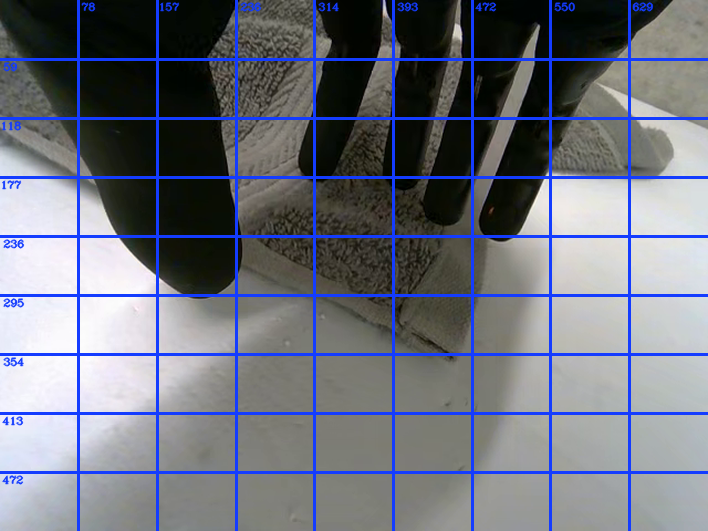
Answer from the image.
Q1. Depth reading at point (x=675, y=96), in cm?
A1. 48.6

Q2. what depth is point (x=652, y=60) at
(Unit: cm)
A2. 48.5

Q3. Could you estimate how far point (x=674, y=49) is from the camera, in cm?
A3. 47.1

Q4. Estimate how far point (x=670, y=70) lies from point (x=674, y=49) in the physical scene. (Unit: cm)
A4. 2.1

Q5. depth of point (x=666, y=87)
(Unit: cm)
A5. 48.7

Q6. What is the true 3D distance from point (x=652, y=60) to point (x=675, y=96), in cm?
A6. 4.9

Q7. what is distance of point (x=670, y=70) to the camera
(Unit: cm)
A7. 47.9

